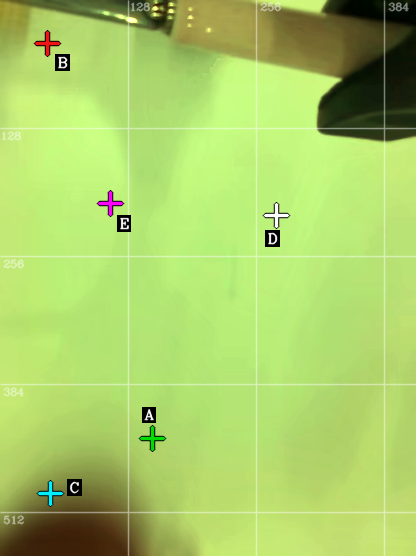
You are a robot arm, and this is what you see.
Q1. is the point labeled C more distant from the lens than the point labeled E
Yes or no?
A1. Yes

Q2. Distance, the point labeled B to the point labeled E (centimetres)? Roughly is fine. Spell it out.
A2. Seven centimetres

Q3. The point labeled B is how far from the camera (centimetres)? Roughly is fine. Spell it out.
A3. Twenty-one centimetres

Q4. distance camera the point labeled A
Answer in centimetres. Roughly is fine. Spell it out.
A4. Twenty-seven centimetres

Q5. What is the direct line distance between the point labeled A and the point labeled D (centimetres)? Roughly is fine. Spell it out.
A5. Thirteen centimetres

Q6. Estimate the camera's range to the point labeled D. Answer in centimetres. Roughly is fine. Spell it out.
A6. Twenty-six centimetres

